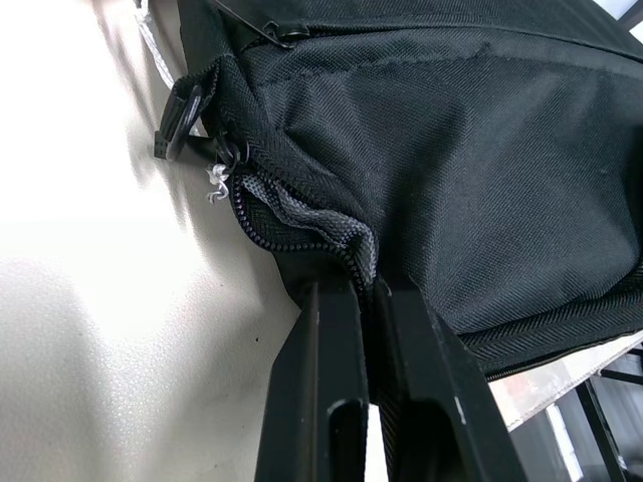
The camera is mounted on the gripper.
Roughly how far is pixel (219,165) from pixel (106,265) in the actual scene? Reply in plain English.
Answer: Just about 1.5 inches.
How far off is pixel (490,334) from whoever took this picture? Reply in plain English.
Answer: 4.0 inches.
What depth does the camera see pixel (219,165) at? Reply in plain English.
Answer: The camera is 3.6 inches from pixel (219,165).
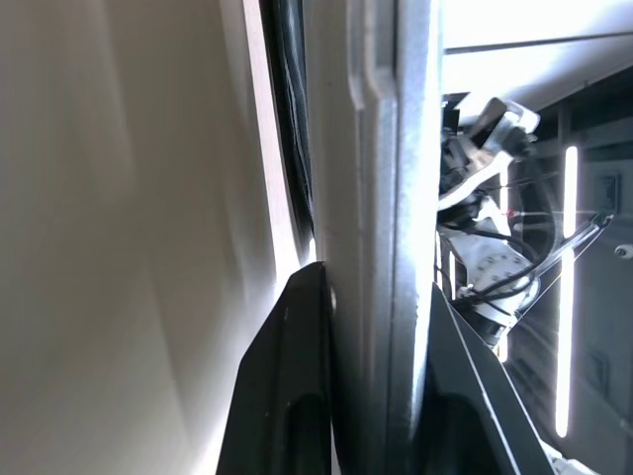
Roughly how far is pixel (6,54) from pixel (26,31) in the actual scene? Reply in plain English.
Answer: Just about 0.3 inches.
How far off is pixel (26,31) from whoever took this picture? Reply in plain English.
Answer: 2.9 inches.
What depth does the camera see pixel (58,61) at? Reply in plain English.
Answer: The camera is 3.2 inches from pixel (58,61).
